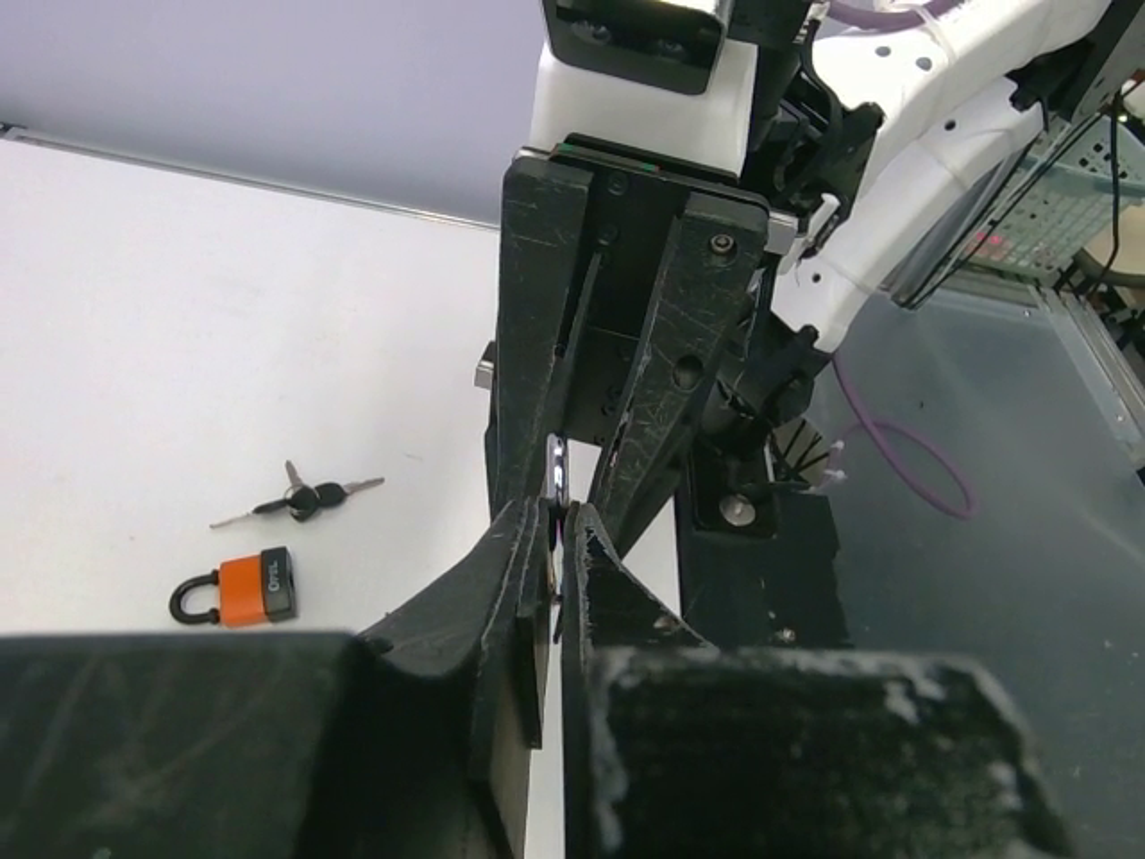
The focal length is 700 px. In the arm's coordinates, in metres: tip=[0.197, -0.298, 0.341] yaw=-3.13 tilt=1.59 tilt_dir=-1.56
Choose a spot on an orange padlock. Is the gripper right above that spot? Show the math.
Orange padlock: pixel (238, 589)
Where the gripper would land: (454, 825)
Error right in the picture ≈ -0.151 m
Error up in the picture ≈ 0.121 m
Picture right, in the arm's axes = (cos(yaw), sin(yaw)) = (cos(-3.13), sin(-3.13)) = (-1.000, -0.012)
Picture up, in the arm's axes = (-sin(yaw), cos(yaw)) = (0.012, -1.000)
Move = error right · picture right + error up · picture up = -0.151 · (-1.000, -0.012) + 0.121 · (0.012, -1.000) = (0.152, -0.119) m
Target = tip + move = (0.197, -0.298) + (0.152, -0.119) = (0.349, -0.417) m
Length of the move = √(0.152² + (-0.119)²) = 0.193 m
Lined up (within 0.02 m)? 0.193 ≥ 0.02, so no
